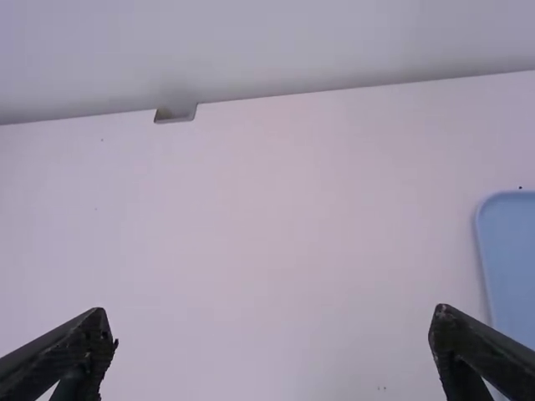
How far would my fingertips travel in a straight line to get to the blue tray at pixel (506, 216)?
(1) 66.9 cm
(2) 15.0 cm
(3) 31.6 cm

3

